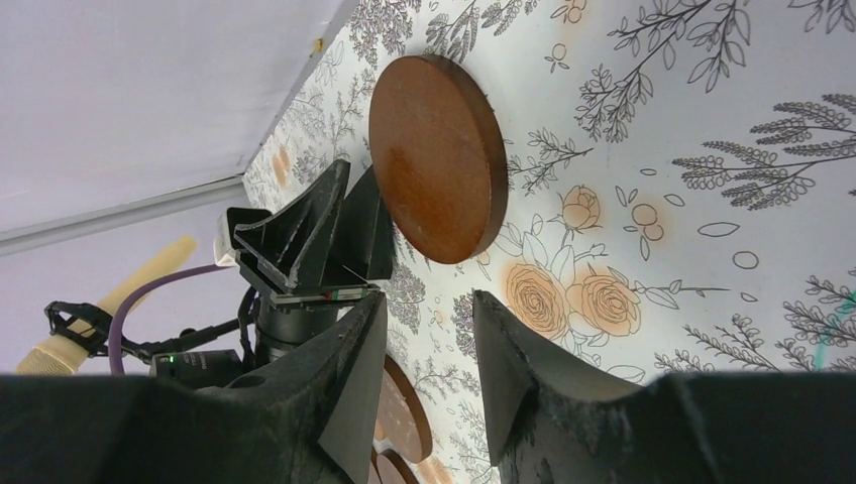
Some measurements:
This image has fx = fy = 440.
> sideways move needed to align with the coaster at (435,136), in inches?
It comes to 0.1 in to the right.
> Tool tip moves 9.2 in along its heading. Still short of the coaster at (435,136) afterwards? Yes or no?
No.
